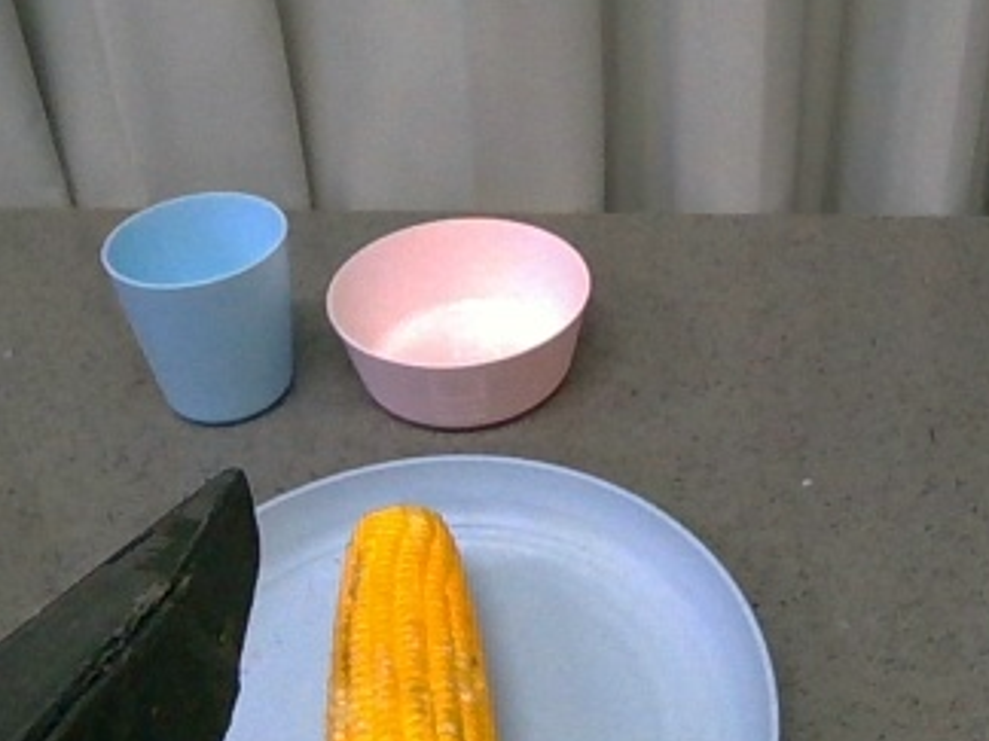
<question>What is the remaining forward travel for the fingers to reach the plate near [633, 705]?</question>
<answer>I'd say 19 cm.</answer>
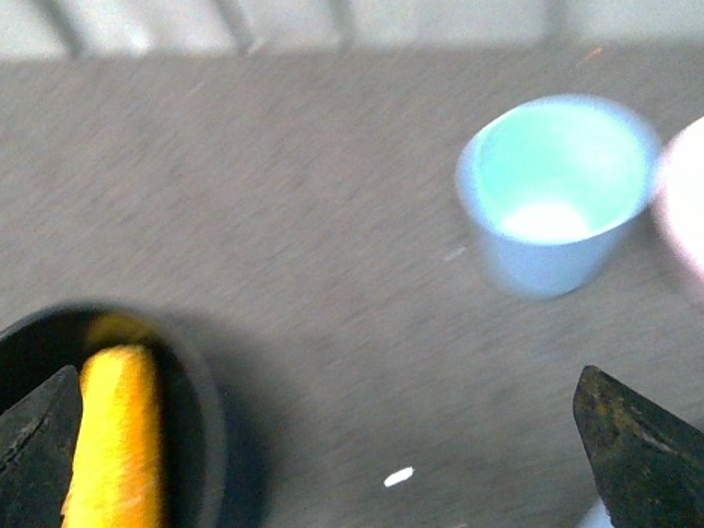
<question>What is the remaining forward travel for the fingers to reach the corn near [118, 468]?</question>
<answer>I'd say 13 cm.</answer>
